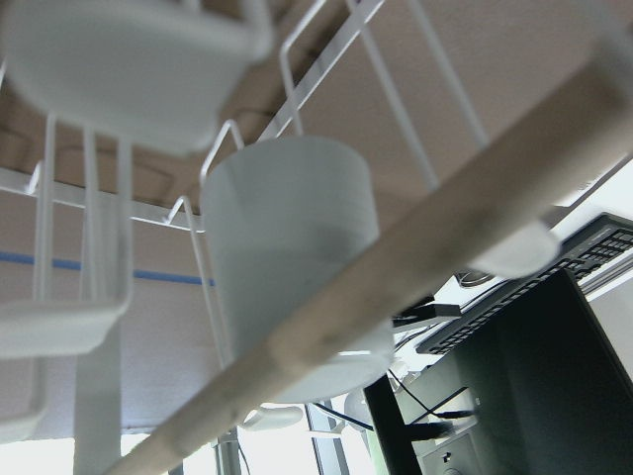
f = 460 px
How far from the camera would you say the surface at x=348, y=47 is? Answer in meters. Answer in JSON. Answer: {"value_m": 0.235}
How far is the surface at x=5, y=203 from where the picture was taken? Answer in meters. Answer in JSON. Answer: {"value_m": 0.266}
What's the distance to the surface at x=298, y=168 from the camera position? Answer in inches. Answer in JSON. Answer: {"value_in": 6.6}
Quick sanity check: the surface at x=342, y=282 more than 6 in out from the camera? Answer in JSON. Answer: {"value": false}
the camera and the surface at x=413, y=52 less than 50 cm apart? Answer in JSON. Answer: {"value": true}
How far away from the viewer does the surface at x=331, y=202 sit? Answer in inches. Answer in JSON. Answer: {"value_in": 6.4}
